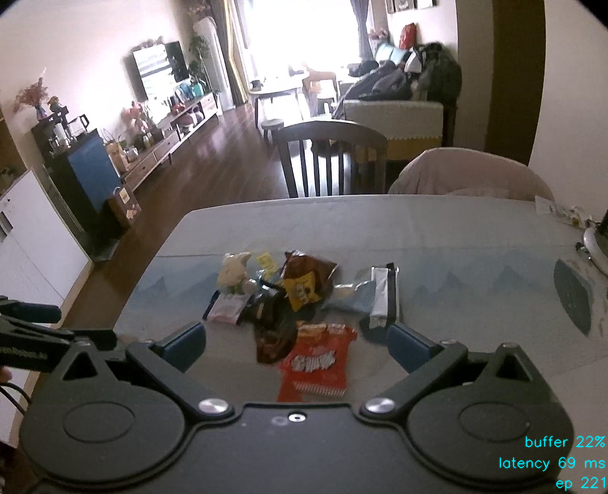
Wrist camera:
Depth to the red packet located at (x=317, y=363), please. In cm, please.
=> about 34.7 centimeters
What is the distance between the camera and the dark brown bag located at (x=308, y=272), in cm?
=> about 44.3 centimeters
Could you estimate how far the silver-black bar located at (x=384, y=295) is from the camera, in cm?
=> about 41.5 centimeters
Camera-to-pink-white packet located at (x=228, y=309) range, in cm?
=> about 45.0 centimeters
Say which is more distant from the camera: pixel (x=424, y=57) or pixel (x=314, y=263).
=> pixel (x=424, y=57)
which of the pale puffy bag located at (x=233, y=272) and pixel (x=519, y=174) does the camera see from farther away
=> pixel (x=519, y=174)
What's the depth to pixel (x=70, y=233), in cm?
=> about 146.2 centimeters
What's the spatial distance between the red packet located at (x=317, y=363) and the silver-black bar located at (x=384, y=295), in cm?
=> about 14.8 centimeters
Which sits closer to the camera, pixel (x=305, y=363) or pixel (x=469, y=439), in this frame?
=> pixel (x=469, y=439)
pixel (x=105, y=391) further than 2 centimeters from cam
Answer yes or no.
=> yes
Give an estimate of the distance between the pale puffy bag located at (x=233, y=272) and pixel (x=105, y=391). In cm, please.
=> about 43.7 centimeters
